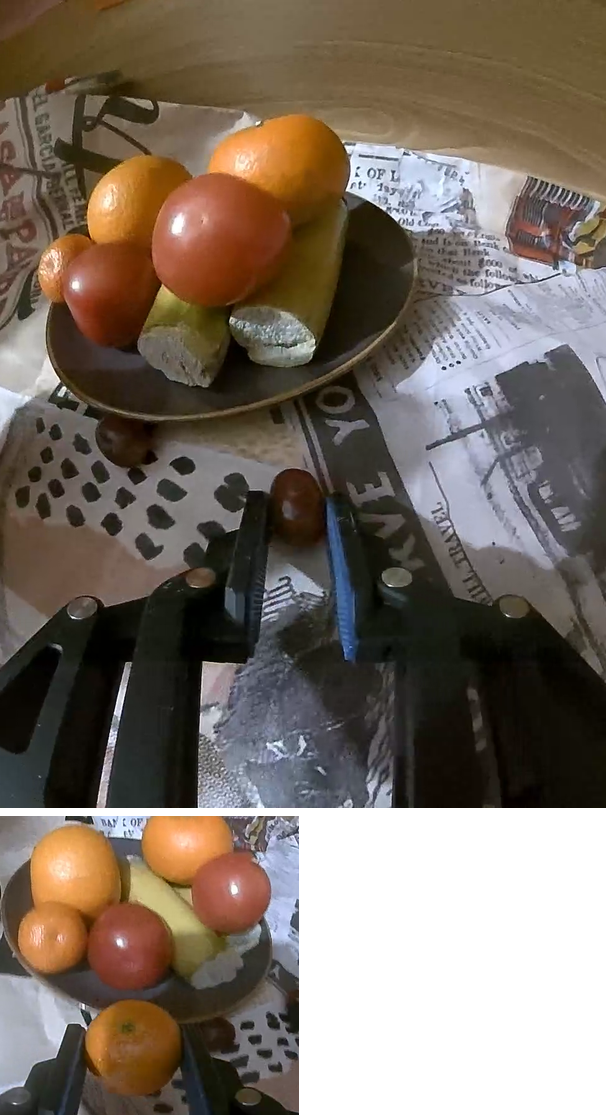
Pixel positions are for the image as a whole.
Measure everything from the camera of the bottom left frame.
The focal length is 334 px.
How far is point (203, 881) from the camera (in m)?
0.183
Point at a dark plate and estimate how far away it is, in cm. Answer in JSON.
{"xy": [247, 980], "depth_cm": 20.5}
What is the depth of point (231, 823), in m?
0.402
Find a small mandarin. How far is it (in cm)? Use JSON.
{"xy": [131, 1048], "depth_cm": 10.0}
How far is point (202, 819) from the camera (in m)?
0.204
